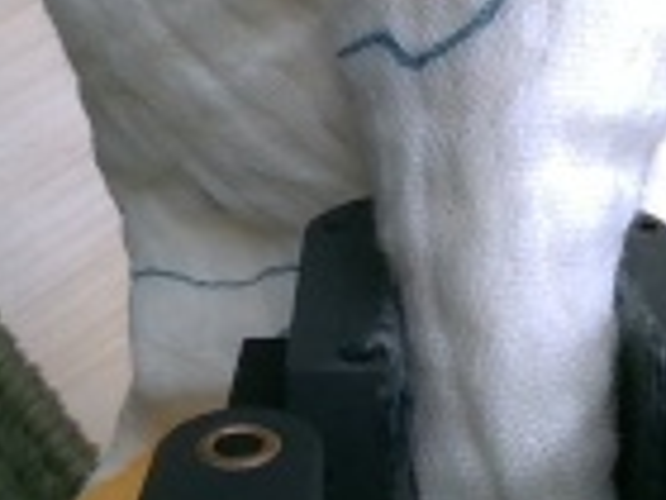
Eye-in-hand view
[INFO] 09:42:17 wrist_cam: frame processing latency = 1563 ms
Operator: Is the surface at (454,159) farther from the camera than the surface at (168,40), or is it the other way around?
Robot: the surface at (168,40)
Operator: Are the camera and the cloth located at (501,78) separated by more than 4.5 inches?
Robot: no
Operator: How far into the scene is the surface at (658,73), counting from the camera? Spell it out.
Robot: three inches
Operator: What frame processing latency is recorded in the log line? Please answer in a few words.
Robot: 1563 ms
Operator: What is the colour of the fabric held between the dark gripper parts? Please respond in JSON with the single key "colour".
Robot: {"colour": "white"}
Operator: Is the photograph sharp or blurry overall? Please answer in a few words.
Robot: Somewhat blurry overall.
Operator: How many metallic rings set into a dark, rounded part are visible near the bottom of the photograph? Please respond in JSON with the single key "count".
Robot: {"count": 1}
